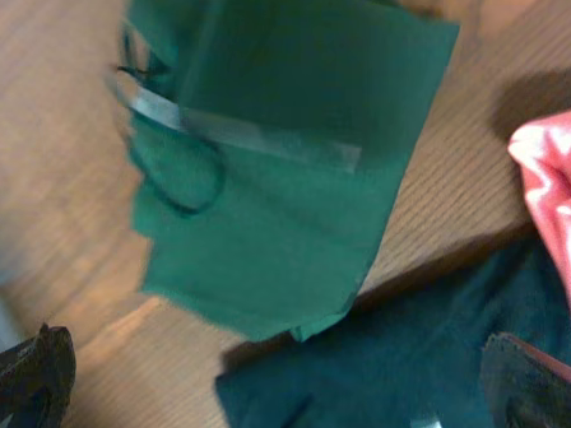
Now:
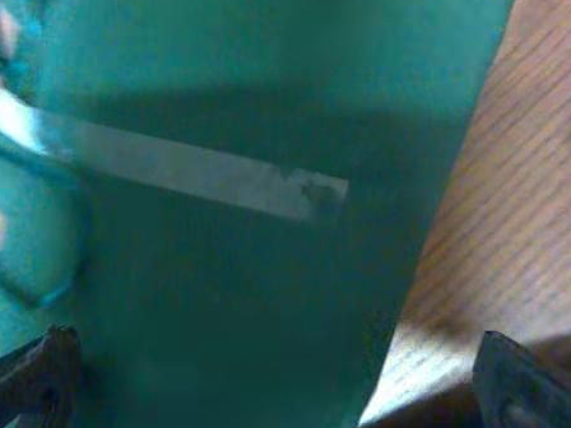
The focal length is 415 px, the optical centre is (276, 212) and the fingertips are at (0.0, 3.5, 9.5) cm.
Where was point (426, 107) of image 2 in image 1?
[404, 103]
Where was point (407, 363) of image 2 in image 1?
[390, 255]
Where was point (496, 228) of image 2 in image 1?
[443, 175]
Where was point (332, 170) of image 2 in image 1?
[352, 141]
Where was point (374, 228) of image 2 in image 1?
[372, 176]
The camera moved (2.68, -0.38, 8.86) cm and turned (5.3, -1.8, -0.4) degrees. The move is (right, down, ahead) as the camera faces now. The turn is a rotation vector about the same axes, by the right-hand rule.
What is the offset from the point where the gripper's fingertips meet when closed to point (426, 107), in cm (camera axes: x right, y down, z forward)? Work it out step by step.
In image 1: (404, 103)
Lens distortion: small
Corrected for the turn = (404, 103) rotated by (-5.3, 1.8, 0.4) degrees = (416, 143)
Parallax in y = 143 - 107 = 36 px
Pixels from centre = 143 - 212 = -69 px
Depth = (focal length · move down - pixels from centre · move ahead) / parallax = (415 · (-0.38) - (-69) · 8.86) / 36 = (-157.7 - (-611.34)) / 36 = 453.64 / 36 = 12.6 cm
Right of the camera = (x - centre x) · depth / focal length = (426 - 276) · 12.6 / 415 = 4.6 cm
Down from the camera = (y - centre y) · depth / focal length = (107 - 212) · 12.6 / 415 = -3.2 cm
From the fingertips = (right, down, depth) - fingertips = (4.6, -3.2, 12.6) - (0.0, 3.5, 9.5) = (4.6, -6.7, 3.1) cm
Between the fingers? no
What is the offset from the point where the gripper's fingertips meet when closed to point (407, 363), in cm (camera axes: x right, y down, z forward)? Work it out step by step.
In image 1: (390, 255)
Lens distortion: small
Corrected for the turn = (390, 255) rotated by (-5.3, 1.8, 0.4) degrees = (405, 296)
Parallax in y = 296 - 363 = -67 px
Pixels from centre = 296 - 212 = 84 px
Depth = (focal length · move down - pixels from centre · move ahead) / parallax = (415 · (-0.38) - 84 · 8.86) / (-67) = (-157.7 - 744.24) / (-67) = -901.94 / (-67) = 13.5 cm
Right of the camera = (x - centre x) · depth / focal length = (407 - 276) · 13.5 / 415 = 4.3 cm
Down from the camera = (y - centre y) · depth / focal length = (363 - 212) · 13.5 / 415 = 4.9 cm
From the fingertips = (right, down, depth) - fingertips = (4.3, 4.9, 13.5) - (0.0, 3.5, 9.5) = (4.3, 1.4, 4.0) cm
Between the fingers? no
